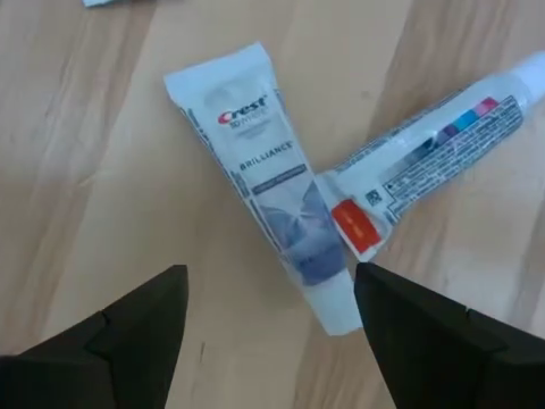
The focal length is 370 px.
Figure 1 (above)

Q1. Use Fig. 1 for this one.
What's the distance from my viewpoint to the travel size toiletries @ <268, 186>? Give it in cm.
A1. 12.2cm

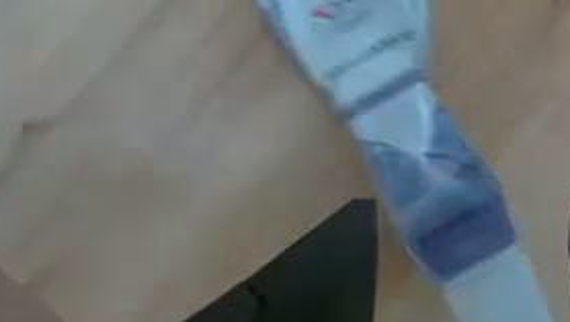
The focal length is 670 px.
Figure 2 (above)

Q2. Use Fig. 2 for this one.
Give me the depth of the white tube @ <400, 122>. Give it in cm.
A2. 12.2cm

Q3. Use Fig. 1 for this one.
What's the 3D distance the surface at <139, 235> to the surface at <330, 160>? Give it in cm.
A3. 7.8cm

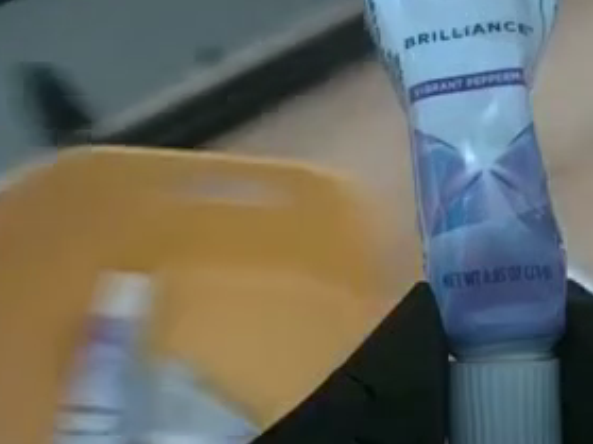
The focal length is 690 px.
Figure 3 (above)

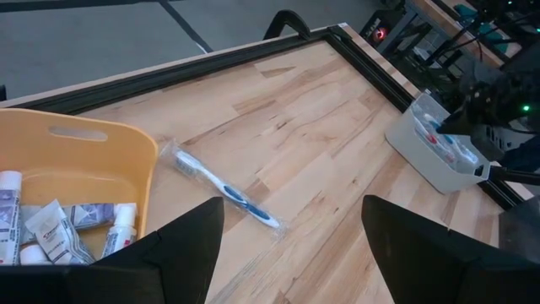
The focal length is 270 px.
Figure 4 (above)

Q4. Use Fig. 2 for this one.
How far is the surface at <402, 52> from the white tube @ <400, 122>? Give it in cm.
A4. 1.4cm

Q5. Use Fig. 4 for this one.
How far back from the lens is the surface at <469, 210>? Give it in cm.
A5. 58.0cm

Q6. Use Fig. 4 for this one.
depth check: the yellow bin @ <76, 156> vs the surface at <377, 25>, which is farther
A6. the surface at <377, 25>

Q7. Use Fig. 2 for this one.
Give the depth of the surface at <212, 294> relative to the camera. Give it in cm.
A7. 14.4cm

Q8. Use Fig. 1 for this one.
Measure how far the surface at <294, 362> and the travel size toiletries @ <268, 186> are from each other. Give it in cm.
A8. 7.4cm

